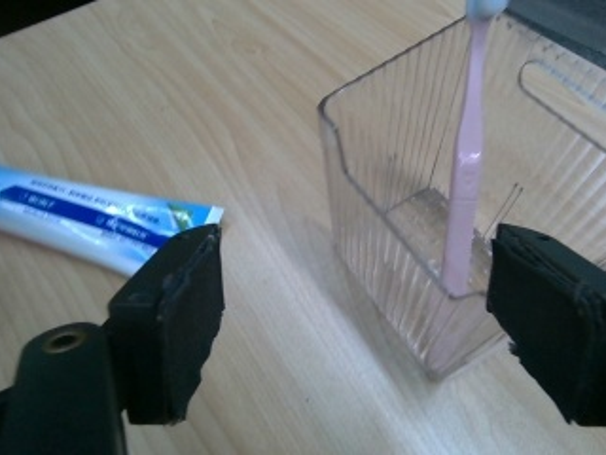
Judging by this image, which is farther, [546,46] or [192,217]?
[192,217]

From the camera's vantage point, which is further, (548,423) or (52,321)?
(52,321)

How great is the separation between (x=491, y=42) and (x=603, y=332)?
0.152 metres

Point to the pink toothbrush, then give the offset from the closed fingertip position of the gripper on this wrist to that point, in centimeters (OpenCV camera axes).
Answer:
(464, 171), offset (5.7, -3.1, 6.5)

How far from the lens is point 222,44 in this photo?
359 millimetres

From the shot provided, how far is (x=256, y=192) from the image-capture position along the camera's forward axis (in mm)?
271

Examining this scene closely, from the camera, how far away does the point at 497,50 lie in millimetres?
175

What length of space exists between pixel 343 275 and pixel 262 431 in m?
0.090

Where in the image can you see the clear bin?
(527,190)

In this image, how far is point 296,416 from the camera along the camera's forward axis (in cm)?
19.9

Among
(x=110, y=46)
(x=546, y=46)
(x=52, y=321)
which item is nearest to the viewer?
(x=546, y=46)

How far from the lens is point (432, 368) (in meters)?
0.194

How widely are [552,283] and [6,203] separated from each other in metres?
0.277

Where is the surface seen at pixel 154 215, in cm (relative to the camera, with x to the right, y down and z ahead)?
(-8.7, -0.7, 24.7)

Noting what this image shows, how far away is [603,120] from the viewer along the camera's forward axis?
0.486 feet

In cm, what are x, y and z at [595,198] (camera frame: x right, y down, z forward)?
(12.2, -1.2, 16.5)

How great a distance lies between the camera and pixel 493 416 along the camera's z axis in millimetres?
191

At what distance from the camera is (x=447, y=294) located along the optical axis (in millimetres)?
134

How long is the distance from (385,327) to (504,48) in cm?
14.4
